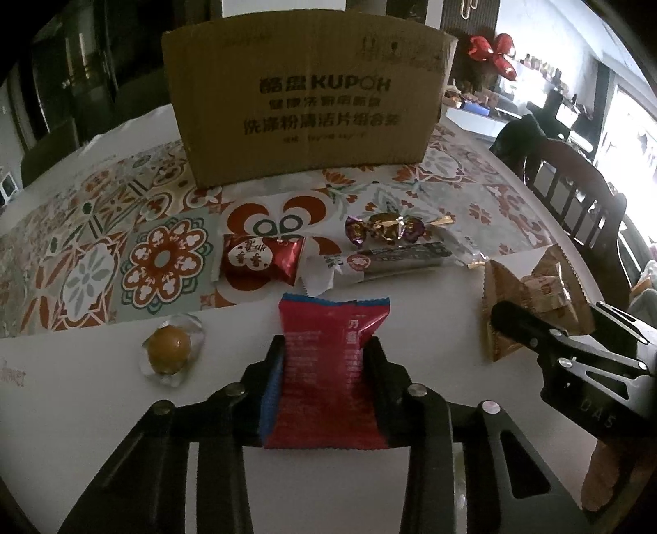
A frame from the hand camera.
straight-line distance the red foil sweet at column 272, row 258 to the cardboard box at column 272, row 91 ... 124mm.
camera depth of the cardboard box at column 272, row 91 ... 142mm.
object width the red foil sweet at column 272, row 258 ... 24mm.
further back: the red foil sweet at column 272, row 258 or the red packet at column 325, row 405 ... The red foil sweet.
